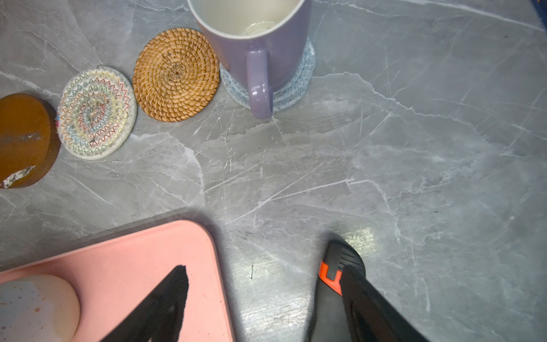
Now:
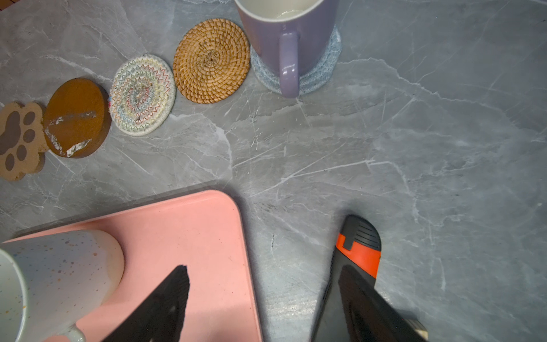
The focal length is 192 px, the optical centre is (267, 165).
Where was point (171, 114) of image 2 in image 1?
[132, 134]
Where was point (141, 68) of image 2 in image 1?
[95, 82]
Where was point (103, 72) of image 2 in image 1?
[50, 87]
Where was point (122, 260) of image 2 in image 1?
[77, 308]
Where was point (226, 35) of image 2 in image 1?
[193, 46]
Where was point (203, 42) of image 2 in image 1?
[167, 53]
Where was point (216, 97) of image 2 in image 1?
[183, 115]
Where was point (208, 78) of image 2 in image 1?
[173, 93]
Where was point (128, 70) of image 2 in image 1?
[80, 84]
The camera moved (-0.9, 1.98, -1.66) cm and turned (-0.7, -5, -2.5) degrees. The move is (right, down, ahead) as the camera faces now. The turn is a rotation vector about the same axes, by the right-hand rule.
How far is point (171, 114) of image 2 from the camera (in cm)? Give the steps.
Match in image 1: (132, 134)
Lens distortion: small
Corrected for the turn = (132, 134) rotated by (0.7, 5, 2.5) degrees = (157, 128)
Shift in x = 157 - 171 = -14 px
Pixels from centre = 157 - 267 = -110 px
Depth = (focal length × move right - pixels from centre × move ahead) / shift = (192 × (-0.9) - (-110) × (-1.66)) / (-14) = (-172.8 - 182.6) / (-14) = -355.4 / (-14) = 25.4 cm
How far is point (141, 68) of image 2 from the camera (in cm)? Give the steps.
Match in image 1: (95, 82)
Lens distortion: small, but non-square pixels can throw off triangulation
Depth by eye ≈ 26.4 cm
